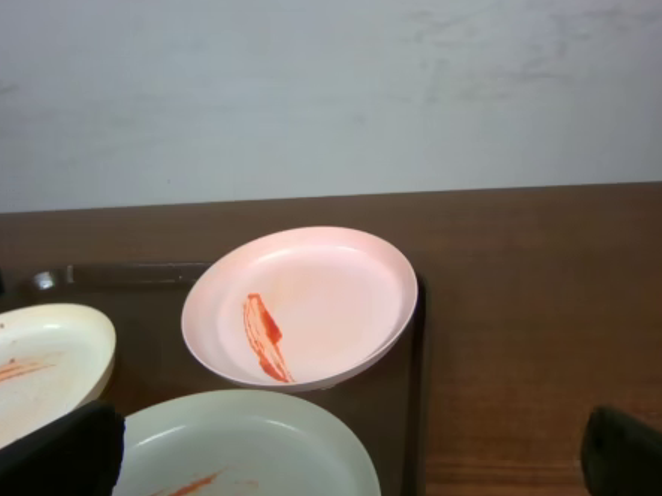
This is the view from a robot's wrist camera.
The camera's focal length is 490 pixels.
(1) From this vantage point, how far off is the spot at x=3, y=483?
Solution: Close to 66 millimeters.
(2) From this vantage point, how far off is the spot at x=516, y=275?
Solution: Close to 429 millimeters.
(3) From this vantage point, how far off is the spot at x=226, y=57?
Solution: Close to 568 millimeters.
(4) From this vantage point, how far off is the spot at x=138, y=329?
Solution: Close to 424 millimeters.
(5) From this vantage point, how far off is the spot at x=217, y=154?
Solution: Close to 632 millimeters.
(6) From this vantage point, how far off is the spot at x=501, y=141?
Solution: Close to 568 millimeters.
